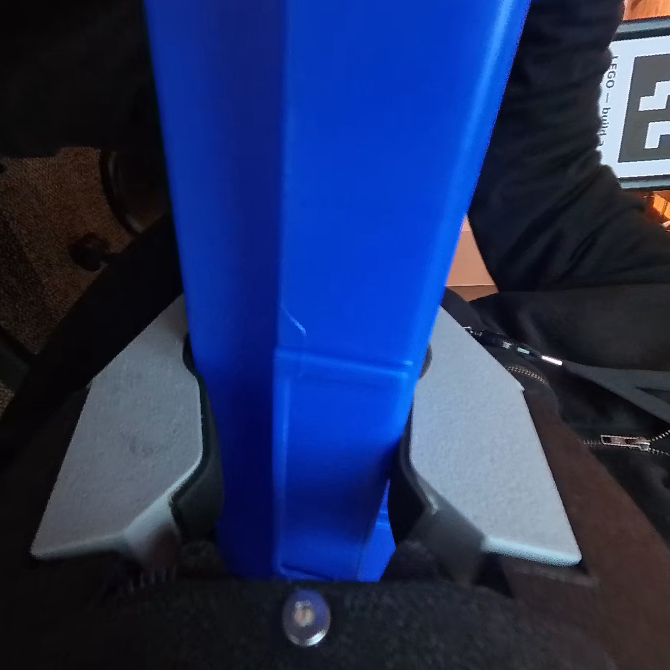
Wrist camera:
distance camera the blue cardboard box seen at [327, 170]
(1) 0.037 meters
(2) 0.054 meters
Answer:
2
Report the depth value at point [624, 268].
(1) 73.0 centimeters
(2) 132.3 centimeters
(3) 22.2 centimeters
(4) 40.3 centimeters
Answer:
4
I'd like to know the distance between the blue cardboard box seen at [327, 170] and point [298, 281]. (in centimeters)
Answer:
1.7 centimeters.
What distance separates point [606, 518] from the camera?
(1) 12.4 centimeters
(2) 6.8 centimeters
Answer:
2
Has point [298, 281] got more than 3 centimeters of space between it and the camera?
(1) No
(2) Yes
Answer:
2
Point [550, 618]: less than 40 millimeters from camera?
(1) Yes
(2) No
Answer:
2
